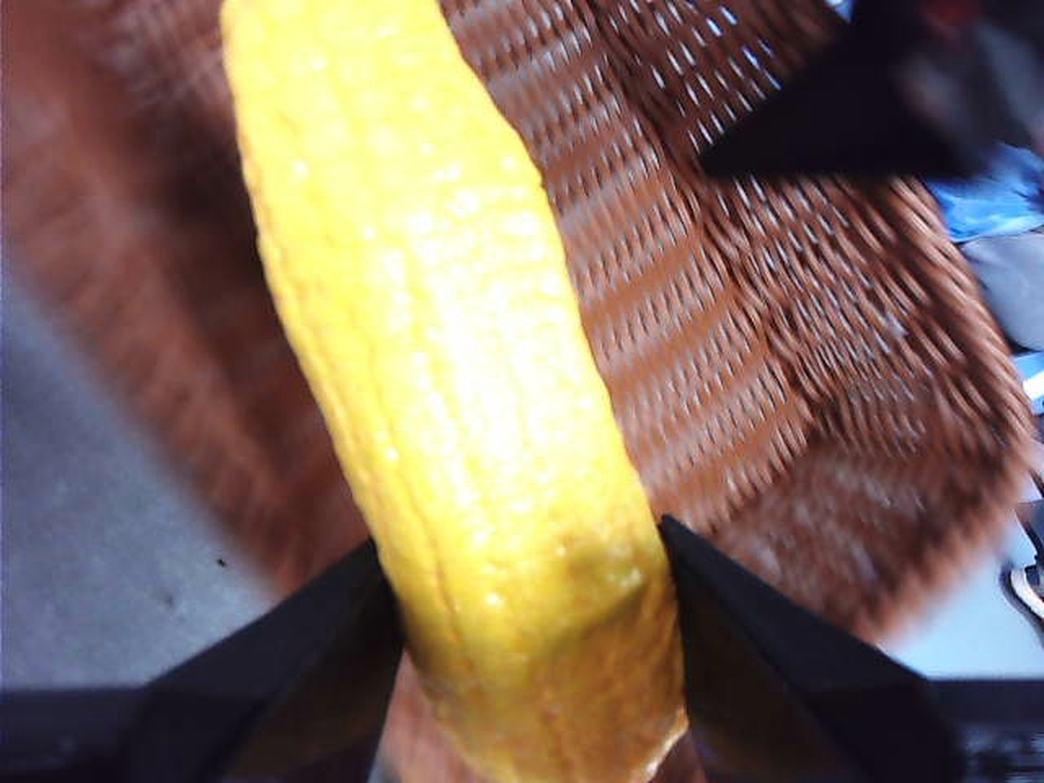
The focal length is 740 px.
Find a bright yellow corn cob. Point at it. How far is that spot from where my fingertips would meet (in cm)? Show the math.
Where the fingertips would meet: at (533, 542), depth ≈ 13.3 cm
Bright yellow corn cob: at (459, 410), depth ≈ 12.0 cm
Forward = object depth - fingertip depth = 12.0 - 13.3 = -1.3 cm
Right of the fingertips ≈ -1.2 cm
Down from the fingertips ≈ -2.4 cm
Total distance = sqrt(forward^2 + right^2 + down^2) = sqrt((-1.3)^2 + (-1.2)^2 + (-2.4)^2) = 3.0 cm
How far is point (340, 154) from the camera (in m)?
0.113
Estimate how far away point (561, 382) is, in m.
0.128
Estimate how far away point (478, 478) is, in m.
0.122
